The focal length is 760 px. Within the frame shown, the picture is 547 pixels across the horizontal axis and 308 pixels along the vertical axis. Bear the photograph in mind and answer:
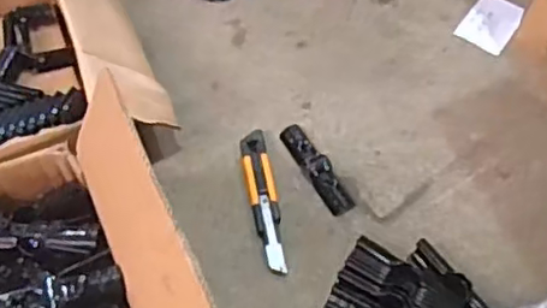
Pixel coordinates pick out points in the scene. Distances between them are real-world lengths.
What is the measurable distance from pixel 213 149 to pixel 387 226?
0.230 meters

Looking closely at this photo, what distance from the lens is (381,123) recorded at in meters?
0.973

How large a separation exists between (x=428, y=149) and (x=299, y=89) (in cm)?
18.3

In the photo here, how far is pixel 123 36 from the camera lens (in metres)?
0.962

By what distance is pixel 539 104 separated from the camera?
38.56 inches

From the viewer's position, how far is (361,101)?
990 mm

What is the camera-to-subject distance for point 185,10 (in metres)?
1.065

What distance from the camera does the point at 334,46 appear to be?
104.5 cm

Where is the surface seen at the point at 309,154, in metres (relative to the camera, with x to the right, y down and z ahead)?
(0.044, 0.001, 0.931)

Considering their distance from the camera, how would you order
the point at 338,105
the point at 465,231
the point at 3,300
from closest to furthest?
1. the point at 3,300
2. the point at 465,231
3. the point at 338,105

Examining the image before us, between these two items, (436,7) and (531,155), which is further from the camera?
(436,7)

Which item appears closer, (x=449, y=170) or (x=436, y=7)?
(x=449, y=170)

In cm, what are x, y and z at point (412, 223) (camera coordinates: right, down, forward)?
(16.3, 8.1, 89.4)

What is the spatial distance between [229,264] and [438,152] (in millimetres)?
300

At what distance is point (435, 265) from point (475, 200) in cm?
10.8

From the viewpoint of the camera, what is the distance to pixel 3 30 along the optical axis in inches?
38.02

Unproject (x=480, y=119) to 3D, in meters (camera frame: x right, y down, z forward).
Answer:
(0.262, -0.044, 0.973)

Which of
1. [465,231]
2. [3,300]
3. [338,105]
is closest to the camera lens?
[3,300]

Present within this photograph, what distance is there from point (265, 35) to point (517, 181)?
0.386m

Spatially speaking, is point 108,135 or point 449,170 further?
point 449,170

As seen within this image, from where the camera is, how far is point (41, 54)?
3.122ft

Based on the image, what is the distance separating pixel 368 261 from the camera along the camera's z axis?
2.716 feet

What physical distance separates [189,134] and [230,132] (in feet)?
0.168
